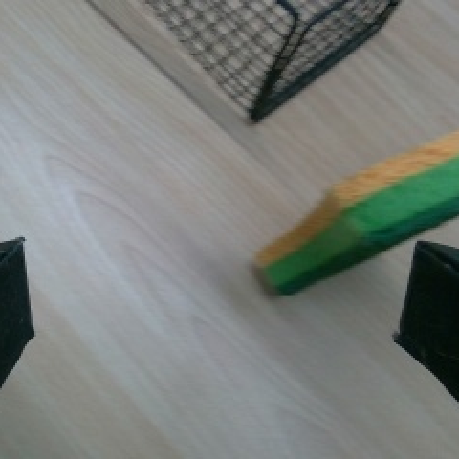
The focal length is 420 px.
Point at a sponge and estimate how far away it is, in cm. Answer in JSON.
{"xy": [442, 178], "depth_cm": 13.4}
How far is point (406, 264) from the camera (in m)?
0.234
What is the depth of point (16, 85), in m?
0.241
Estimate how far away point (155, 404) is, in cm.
18.7
